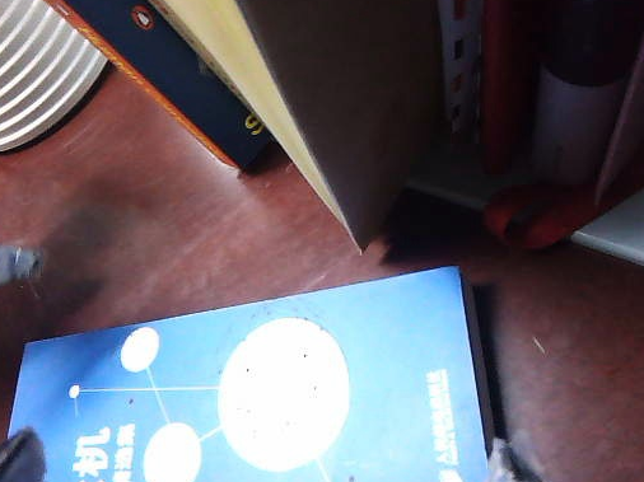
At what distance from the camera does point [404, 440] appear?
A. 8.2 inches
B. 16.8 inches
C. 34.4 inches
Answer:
A.
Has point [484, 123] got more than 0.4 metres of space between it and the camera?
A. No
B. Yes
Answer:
A.
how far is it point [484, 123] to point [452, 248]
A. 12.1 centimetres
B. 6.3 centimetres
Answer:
B.
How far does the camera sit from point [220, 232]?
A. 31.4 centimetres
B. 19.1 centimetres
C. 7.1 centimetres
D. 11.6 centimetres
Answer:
A.
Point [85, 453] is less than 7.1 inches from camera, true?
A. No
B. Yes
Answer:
A.
